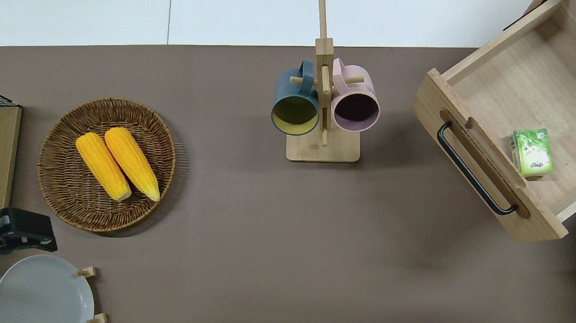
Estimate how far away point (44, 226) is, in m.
0.48
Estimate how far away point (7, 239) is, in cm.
45.9
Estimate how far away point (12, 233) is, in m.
0.43
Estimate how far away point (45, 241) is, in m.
0.49
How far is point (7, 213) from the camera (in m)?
0.43
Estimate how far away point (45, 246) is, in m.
0.50
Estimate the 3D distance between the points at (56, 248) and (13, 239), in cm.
6.2
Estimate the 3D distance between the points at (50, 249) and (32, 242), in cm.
3.8
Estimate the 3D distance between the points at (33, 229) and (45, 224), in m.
0.03
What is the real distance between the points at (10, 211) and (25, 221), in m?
0.02
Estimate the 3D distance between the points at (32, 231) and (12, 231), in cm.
2.2
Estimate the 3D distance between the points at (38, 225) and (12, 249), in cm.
3.5
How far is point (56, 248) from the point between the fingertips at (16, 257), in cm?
5.0
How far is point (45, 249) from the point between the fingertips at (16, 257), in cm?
5.0
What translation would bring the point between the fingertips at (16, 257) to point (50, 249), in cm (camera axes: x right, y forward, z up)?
4.9, -0.8, 1.1
